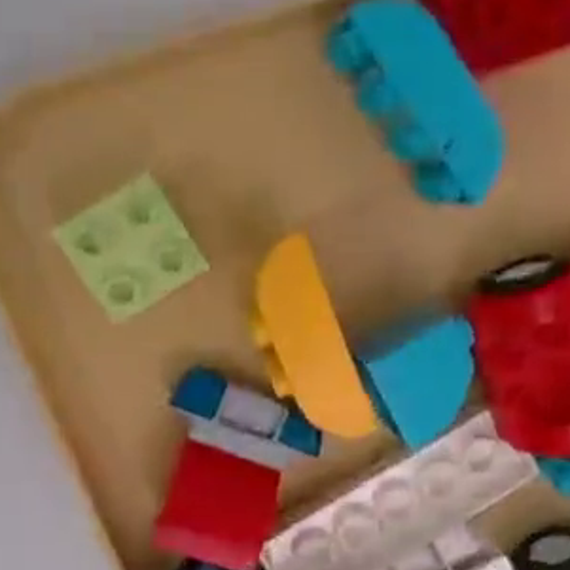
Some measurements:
After rotating this photo by 180 degrees, is the pale green block at (x=131, y=249) to the right or left of the curved yellow-orange block at (x=309, y=336)?
right
To bring the pale green block at (x=131, y=249) to the middle of the view, should the viewport pan right or left?
left
